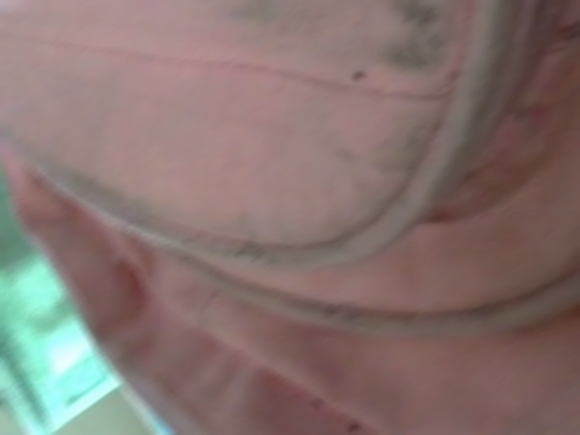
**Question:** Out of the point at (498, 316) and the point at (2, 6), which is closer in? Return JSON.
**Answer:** {"result": "point at (498, 316)"}

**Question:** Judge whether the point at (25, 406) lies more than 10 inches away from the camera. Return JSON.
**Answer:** {"result": true}

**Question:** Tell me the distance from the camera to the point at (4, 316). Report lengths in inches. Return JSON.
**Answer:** {"result_in": 17}

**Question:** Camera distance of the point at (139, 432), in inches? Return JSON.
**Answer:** {"result_in": 28}

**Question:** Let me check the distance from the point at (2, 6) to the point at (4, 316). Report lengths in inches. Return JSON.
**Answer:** {"result_in": 12}

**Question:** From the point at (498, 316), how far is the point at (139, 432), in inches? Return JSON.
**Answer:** {"result_in": 26}

